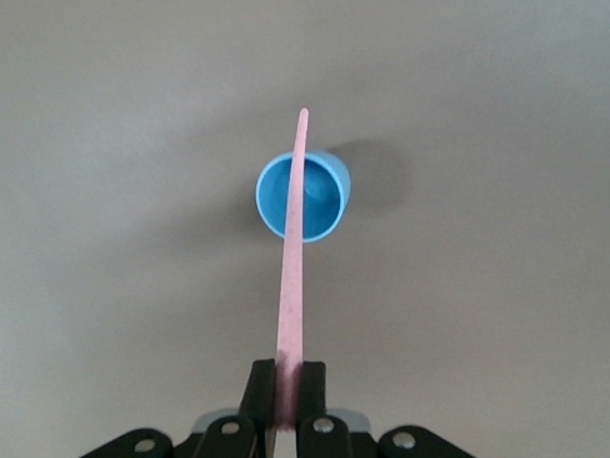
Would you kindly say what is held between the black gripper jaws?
A long, thin, tapered pink object is held between the black gripper jaws.
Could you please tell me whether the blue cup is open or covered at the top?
The blue cup is open at the top.
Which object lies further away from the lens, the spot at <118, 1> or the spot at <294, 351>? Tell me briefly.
The farther one is the spot at <118, 1>.
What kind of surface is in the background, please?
A plain, smooth grey surface
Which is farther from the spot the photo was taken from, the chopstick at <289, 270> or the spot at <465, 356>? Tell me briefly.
Farther: the spot at <465, 356>
